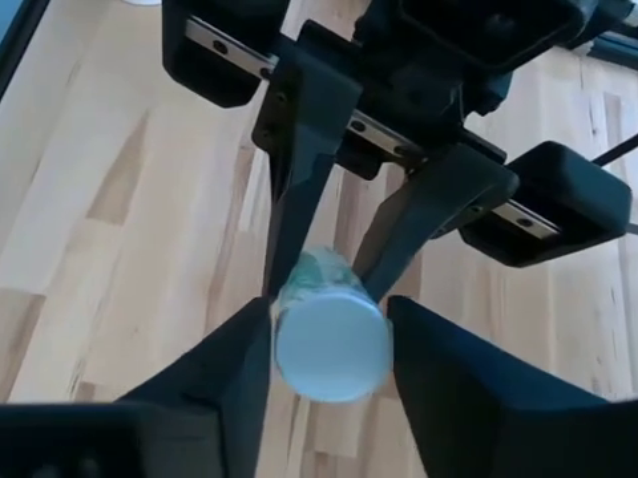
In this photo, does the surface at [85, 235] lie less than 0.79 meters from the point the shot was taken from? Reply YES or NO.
YES
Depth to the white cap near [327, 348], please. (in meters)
0.096 meters
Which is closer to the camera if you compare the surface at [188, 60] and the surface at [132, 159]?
the surface at [188, 60]
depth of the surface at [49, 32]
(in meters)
0.392 meters
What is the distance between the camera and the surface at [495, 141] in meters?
0.480 meters
